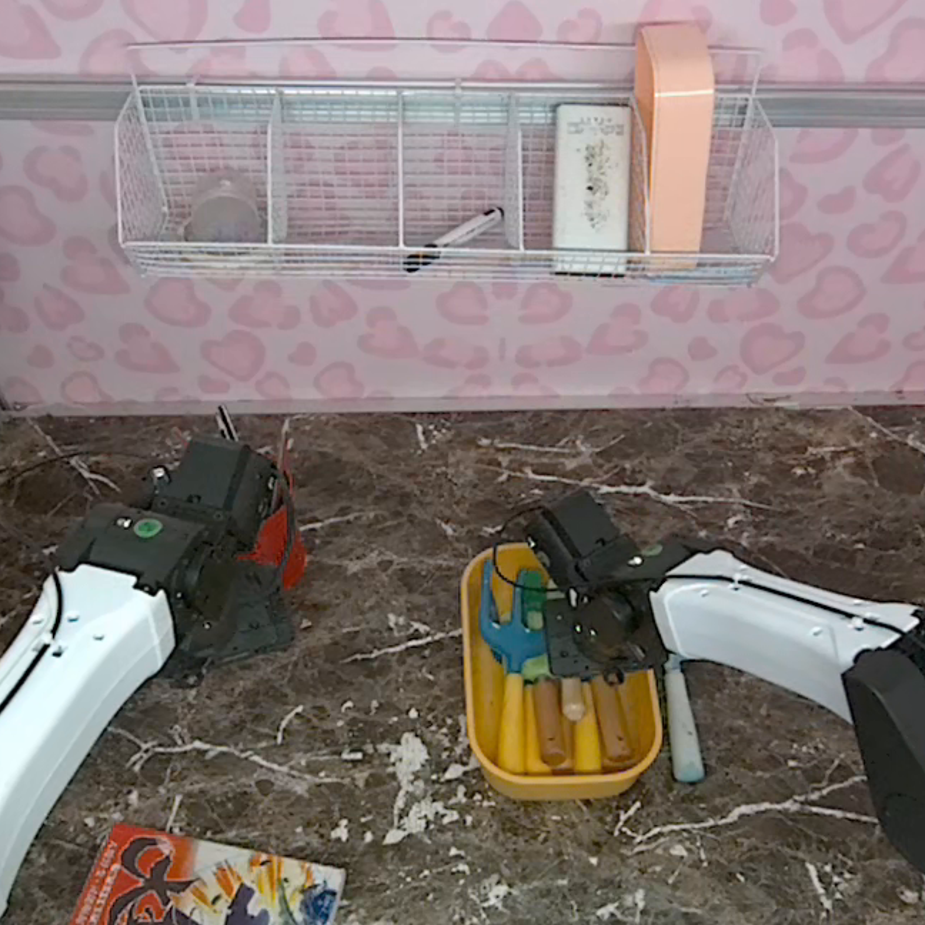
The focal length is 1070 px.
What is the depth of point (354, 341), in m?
1.21
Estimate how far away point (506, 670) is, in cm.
98.1
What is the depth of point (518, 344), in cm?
121.7
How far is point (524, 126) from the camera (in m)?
0.97
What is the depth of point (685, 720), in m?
0.96
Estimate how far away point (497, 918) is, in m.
0.87
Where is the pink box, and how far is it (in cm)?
(674, 69), 83.1 cm
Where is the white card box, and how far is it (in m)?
(593, 140), 0.935 m
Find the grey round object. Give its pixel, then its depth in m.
(224, 217), 0.990 m
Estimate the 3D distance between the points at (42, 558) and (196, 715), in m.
0.26
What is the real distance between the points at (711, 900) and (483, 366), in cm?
62.8
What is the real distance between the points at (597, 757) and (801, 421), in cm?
50.6
